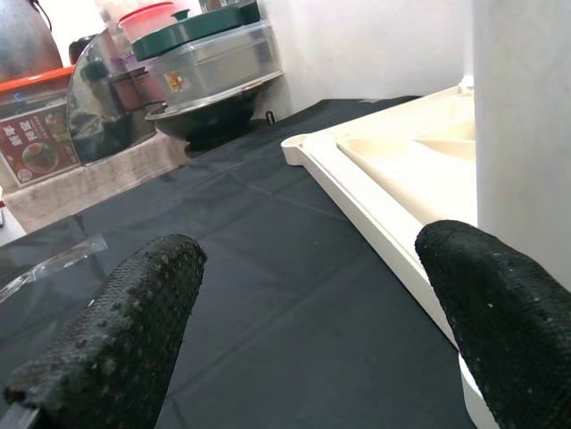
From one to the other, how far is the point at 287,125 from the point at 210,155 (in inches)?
7.05

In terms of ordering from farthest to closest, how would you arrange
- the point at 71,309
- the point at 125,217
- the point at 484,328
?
the point at 125,217 > the point at 71,309 > the point at 484,328

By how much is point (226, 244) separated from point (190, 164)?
36.6 centimetres

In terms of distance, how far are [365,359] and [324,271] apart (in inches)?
3.89

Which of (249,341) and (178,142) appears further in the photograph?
(178,142)

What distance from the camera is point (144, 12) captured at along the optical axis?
109.2 cm

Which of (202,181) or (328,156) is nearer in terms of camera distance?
(328,156)

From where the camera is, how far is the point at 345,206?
37.8 centimetres

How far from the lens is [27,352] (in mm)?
336

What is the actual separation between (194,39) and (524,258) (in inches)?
36.23

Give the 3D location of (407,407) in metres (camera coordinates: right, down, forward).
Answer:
(0.066, 0.106, 0.200)

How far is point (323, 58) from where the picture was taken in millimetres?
834

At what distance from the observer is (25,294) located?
0.434m

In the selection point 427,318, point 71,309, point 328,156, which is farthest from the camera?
point 328,156

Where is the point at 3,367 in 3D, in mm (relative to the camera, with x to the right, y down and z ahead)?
(-258, 137, 327)

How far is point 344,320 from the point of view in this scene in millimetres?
266

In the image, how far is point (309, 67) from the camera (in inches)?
34.57

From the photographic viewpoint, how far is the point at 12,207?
0.963 meters

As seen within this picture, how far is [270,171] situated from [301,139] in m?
0.067

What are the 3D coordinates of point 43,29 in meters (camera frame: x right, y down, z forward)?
(-0.687, -0.524, 1.006)

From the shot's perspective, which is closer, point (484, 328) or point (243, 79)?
point (484, 328)

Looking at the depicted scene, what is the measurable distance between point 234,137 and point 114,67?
0.473 meters

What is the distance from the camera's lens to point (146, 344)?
0.219 ft
